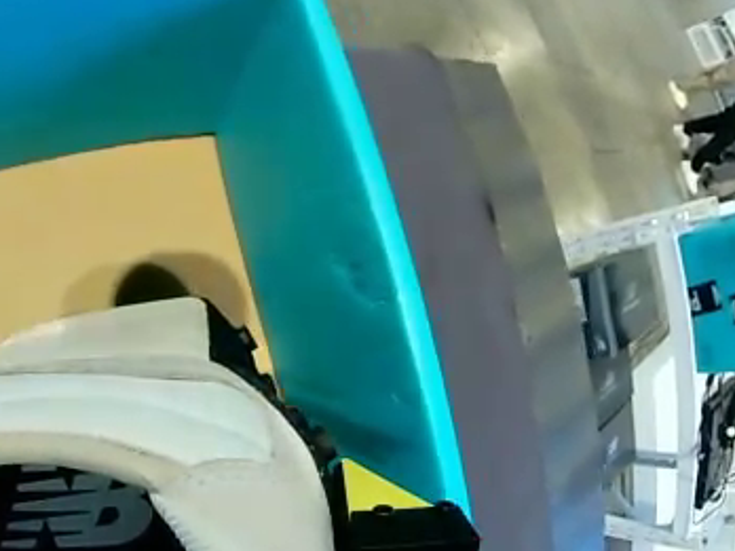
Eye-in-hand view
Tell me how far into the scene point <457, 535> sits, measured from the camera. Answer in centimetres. 7.5 centimetres
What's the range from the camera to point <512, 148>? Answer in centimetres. 40.0 centimetres
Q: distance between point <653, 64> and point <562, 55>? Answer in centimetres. 205.0 centimetres
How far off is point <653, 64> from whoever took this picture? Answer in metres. 3.169 metres
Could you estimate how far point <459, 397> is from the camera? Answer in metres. 0.316 metres
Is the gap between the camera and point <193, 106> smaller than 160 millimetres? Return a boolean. false
